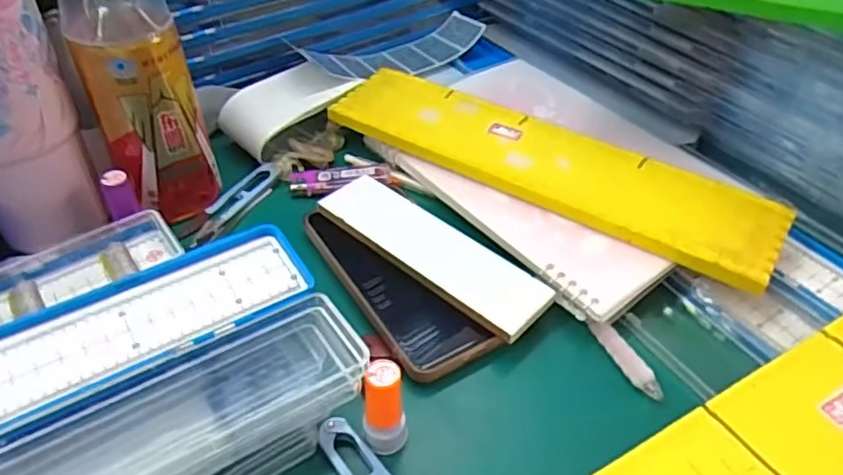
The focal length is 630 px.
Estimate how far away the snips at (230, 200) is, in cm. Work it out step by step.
Edges: (185, 249), (278, 167)
Physical size ≈ 9.4 cm
Size in pixels = √((278 − 185)² + (249 − 167)²) = 124 px
Distance from the camera = focal length × physical size ÷ size in pixels = 630 × 9.4 ÷ 124 = 47.8 cm
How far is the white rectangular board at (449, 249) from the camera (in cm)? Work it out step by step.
Edges: (339, 189), (535, 319)
Physical size ≈ 15.8 cm
Size in pixels = √((535 − 339)² + (319 − 189)²) = 235 px
Distance from the camera = focal length × physical size ÷ size in pixels = 630 × 15.8 ÷ 235 = 42.4 cm
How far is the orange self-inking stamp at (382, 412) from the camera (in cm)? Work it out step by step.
Edges: (378, 359), (387, 455)
Physical size ≈ 5.0 cm
Size in pixels = √((387 − 378)² + (455 − 359)²) = 96 px
Distance from the camera = focal length × physical size ÷ size in pixels = 630 × 5.0 ÷ 96 = 32.8 cm
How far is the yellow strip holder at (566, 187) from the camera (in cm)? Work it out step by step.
Edges: (350, 90), (778, 252)
Physical size ≈ 34.2 cm
Size in pixels = √((778 − 350)² + (252 − 90)²) = 458 px
Distance from the camera = focal length × physical size ÷ size in pixels = 630 × 34.2 ÷ 458 = 47.0 cm
